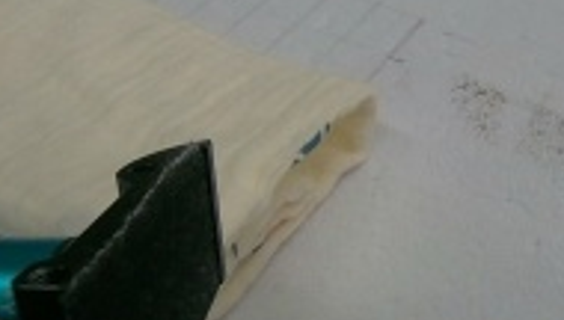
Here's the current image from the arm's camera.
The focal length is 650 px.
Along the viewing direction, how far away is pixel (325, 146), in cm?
Around 18.5 cm.

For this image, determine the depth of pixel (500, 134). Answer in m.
Its depth is about 0.187 m.

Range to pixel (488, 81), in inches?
Approximately 8.0 in.

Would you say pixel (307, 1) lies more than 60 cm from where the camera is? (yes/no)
no

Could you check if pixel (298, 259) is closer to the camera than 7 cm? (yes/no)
no

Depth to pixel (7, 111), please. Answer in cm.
19.8 cm.

